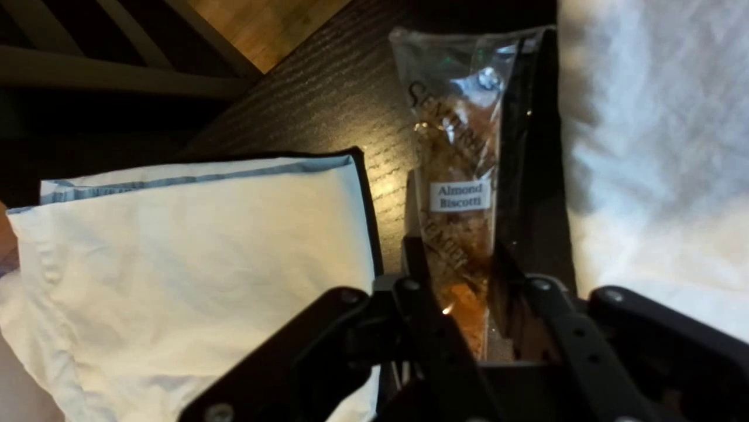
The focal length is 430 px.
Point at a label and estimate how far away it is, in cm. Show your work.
Location: (456, 197)
Edge pixels: (430, 198), (490, 194)
Apparent size = sqrt((490 - 430)^2 + (198 - 194)^2) = 60 px
Real size ≈ 2.1 cm
Distance = focal length * real size / apparent size = 430 * 2.1 / 60 = 15.1 cm
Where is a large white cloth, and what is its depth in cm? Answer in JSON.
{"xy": [653, 53], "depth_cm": 16.4}
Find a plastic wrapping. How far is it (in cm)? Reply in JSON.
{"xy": [453, 145], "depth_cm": 14.6}
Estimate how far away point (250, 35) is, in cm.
106.6
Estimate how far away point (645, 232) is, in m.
0.19
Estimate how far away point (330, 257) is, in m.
0.23
